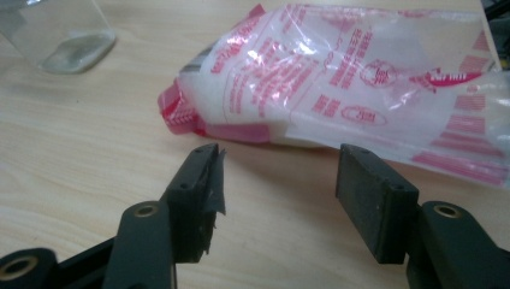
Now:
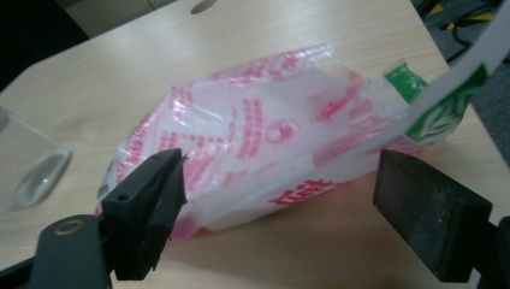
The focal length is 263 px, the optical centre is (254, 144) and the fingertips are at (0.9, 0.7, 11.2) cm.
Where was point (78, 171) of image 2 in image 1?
[125, 56]
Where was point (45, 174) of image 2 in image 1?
[89, 48]
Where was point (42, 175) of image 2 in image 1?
[86, 49]
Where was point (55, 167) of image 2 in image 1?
[101, 46]
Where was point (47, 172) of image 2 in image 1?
[92, 48]
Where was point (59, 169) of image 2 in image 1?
[104, 48]
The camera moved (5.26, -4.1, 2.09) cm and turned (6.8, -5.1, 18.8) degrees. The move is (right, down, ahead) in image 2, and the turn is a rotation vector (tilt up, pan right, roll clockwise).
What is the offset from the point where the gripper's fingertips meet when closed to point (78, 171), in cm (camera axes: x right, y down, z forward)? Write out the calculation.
Match in image 1: (125, 56)
Lens distortion: small
With the camera's turn undone = (125, 56) rotated by (-6.8, 5.1, -18.8) degrees = (140, 131)
Disparity in x = 140 - 78 = 62 px
Pixels from centre = 140 - 254 = -114 px
Depth = (focal length * move right - pixels from centre * move ahead) / disparity = (263 * 5.26 - (-114) * 2.09) / 62 = (1383.38 - (-238.26)) / 62 = 1621.64 / 62 = 26.2 cm
Right of the camera ~ -17.8 cm
Down from the camera ~ 2.7 cm
Offset = (right, down, depth) - fingertips = (-17.8, 2.7, 26.2) - (0.9, 0.7, 11.2) = (-18.7, 2.0, 15.0) cm
Between the fingers? no
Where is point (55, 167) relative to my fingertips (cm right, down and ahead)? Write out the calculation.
Match in image 1: (101, 46)
Lens distortion: small
With the camera's turn undone = (101, 46) rotated by (-6.8, 5.1, -18.8) degrees = (117, 130)
Disparity in x = 117 - 55 = 62 px
Pixels from centre = 117 - 254 = -137 px
Depth = (focal length * move right - pixels from centre * move ahead) / disparity = (263 * 5.26 - (-137) * 2.09) / 62 = (1383.38 - (-286.33)) / 62 = 1669.71 / 62 = 26.9 cm
Right of the camera ~ -20.6 cm
Down from the camera ~ 2.4 cm
Offset = (right, down, depth) - fingertips = (-20.6, 2.4, 26.9) - (0.9, 0.7, 11.2) = (-21.5, 1.7, 15.7) cm
Between the fingers? no
